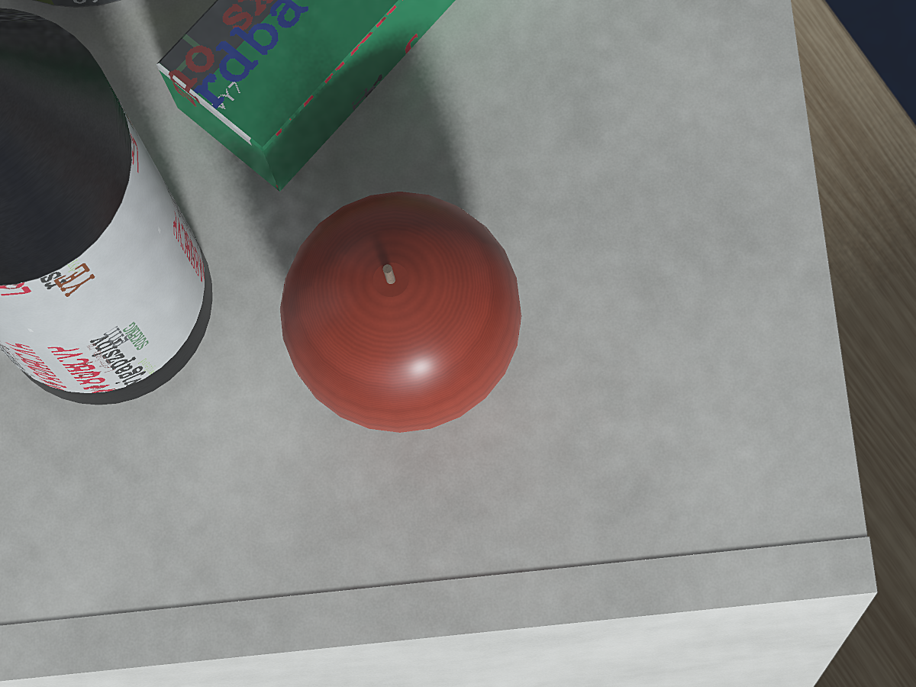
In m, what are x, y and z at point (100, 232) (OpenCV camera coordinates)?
(-0.091, -0.028, 0.582)

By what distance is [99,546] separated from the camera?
2.262 feet

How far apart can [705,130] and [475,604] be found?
164mm

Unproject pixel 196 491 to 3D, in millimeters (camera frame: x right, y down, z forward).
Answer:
(-79, 45, 692)

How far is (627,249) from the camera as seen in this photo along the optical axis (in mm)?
704

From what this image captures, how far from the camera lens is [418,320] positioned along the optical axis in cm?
63.7

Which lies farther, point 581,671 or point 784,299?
point 581,671

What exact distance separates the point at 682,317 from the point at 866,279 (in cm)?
59.6

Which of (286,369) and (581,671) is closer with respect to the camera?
(286,369)

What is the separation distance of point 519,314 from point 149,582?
0.14 m

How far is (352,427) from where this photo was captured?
27.34 inches

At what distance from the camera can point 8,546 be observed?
691mm

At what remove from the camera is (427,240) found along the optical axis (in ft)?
2.11

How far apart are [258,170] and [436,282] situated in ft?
0.33

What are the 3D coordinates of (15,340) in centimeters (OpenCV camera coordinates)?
(-12.2, -0.1, 63.5)

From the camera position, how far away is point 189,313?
681 millimetres

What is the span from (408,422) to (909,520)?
637 mm

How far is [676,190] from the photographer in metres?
0.71

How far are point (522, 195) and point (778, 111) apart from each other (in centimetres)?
8.4

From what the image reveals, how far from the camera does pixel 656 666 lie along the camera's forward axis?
0.78m
